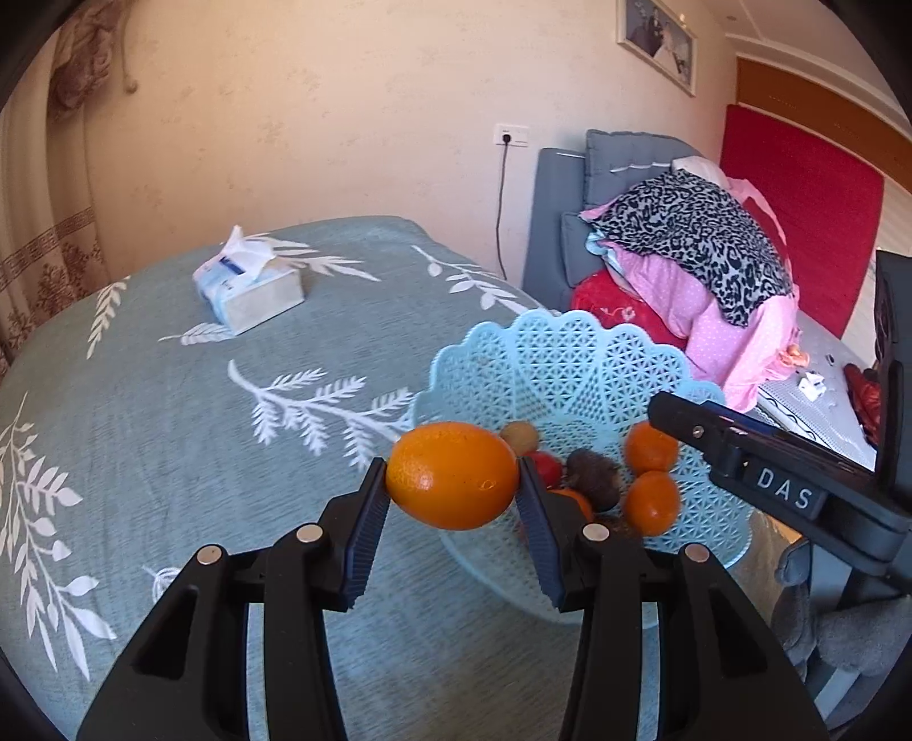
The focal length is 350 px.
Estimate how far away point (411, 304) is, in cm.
36.1
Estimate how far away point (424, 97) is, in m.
0.922
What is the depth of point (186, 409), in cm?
22.7
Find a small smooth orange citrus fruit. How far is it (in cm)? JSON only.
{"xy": [451, 474], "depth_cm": 10.2}
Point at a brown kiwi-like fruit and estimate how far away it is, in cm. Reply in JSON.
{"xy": [520, 436], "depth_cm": 20.6}
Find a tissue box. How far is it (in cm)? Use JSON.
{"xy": [242, 304], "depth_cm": 29.3}
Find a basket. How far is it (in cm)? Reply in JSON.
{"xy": [584, 382], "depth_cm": 25.4}
